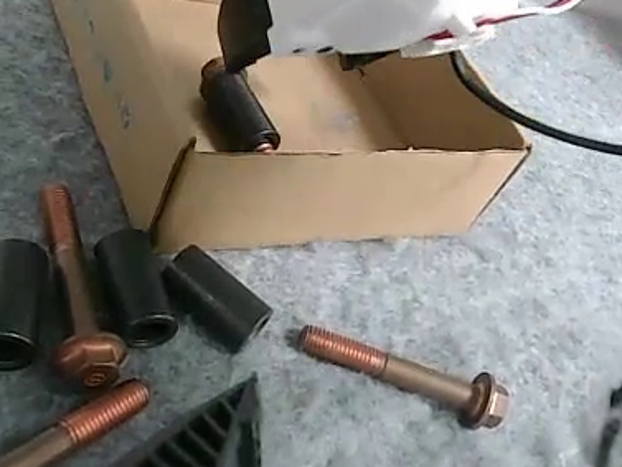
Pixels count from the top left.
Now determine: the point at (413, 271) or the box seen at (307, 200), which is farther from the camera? the point at (413, 271)
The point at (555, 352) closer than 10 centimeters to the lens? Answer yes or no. no
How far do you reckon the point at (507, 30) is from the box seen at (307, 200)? 30.9 centimeters
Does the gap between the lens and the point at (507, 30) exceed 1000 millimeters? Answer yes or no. no
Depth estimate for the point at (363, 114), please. 35.9 centimeters
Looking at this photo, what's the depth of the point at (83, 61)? 28.4 centimeters
